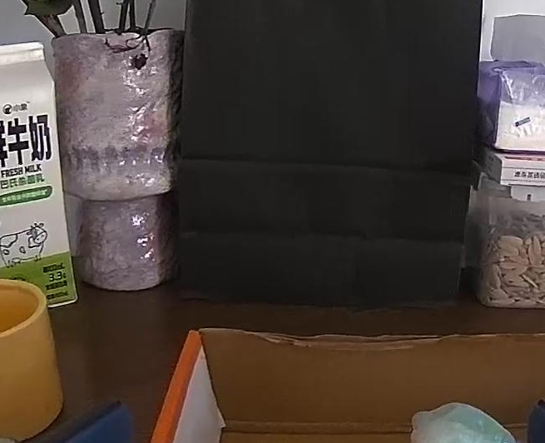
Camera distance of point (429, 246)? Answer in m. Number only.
0.535

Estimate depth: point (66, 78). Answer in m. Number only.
0.516

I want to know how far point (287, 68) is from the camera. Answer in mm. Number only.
516

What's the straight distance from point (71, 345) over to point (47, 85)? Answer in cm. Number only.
21.5

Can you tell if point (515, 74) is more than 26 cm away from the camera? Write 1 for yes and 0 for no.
1

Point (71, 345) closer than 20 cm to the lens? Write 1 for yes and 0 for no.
0

